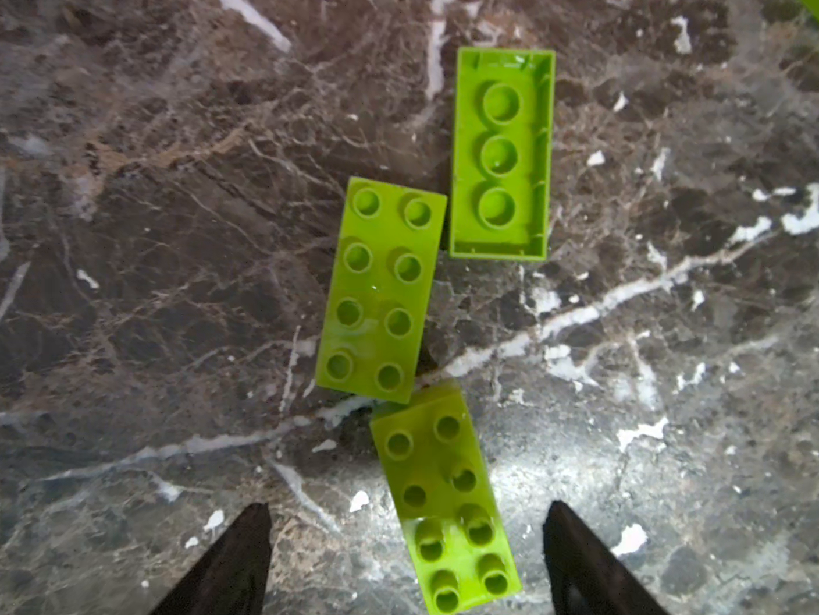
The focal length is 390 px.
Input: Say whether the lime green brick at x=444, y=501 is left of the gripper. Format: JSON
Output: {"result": false}
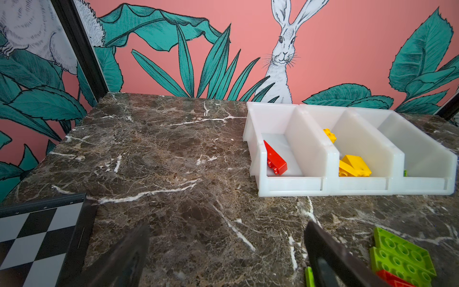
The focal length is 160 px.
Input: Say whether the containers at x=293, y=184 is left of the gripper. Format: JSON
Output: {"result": false}
